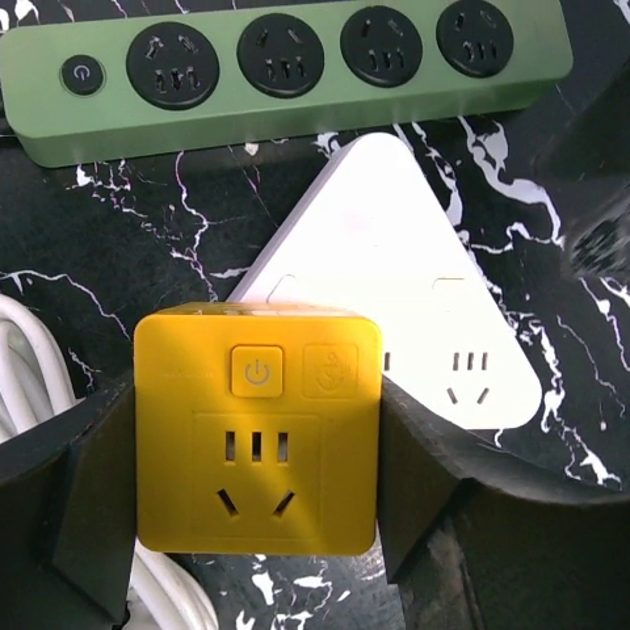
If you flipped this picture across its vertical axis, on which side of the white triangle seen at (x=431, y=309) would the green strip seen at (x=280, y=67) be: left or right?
right
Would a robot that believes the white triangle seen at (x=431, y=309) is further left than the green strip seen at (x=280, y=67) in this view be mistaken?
yes
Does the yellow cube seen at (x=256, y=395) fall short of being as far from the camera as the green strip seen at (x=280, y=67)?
yes
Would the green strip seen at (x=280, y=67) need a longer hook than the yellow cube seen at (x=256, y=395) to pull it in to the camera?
yes
